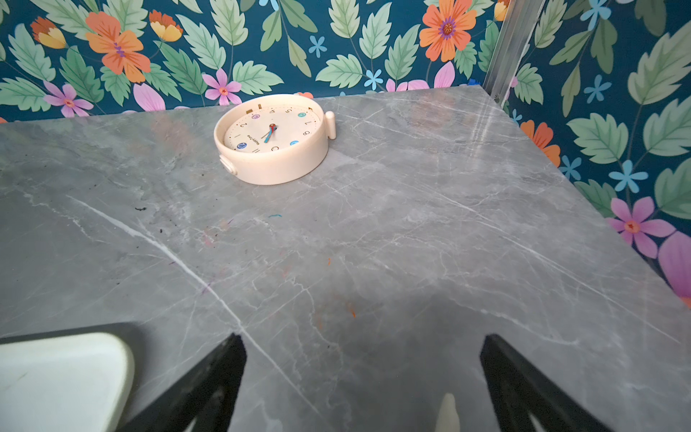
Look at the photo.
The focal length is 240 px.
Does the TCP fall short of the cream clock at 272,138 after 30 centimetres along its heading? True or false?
False.
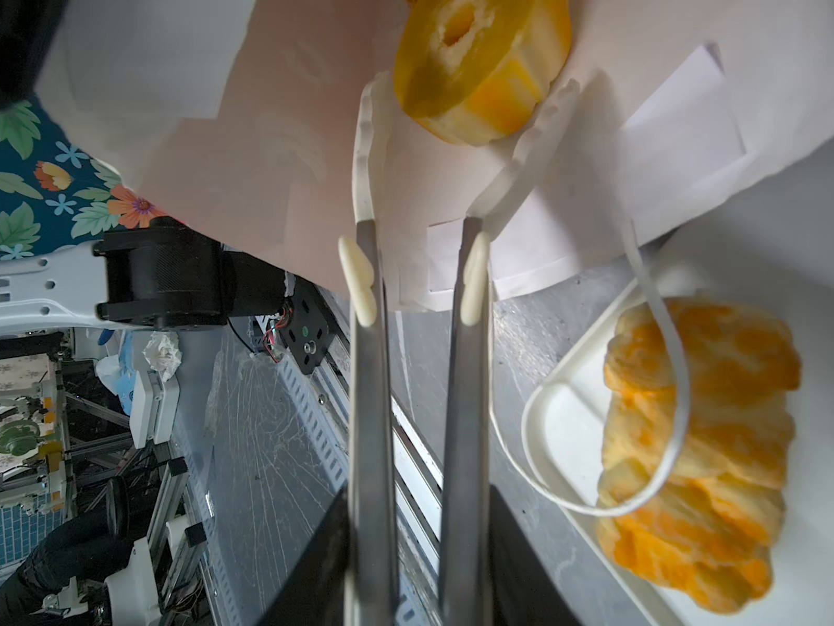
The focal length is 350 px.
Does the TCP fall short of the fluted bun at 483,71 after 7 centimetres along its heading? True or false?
True.
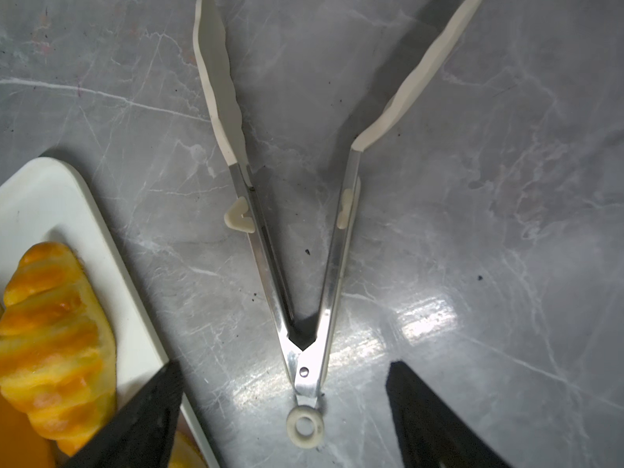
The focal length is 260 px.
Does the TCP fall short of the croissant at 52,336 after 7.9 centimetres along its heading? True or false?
False.
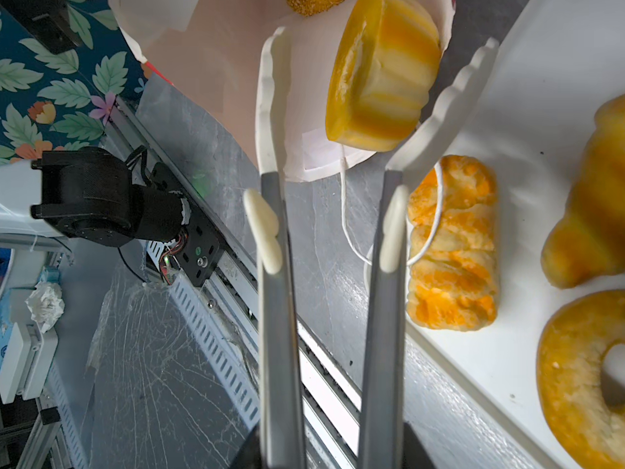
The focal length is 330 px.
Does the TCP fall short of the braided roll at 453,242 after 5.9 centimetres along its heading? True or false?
True.
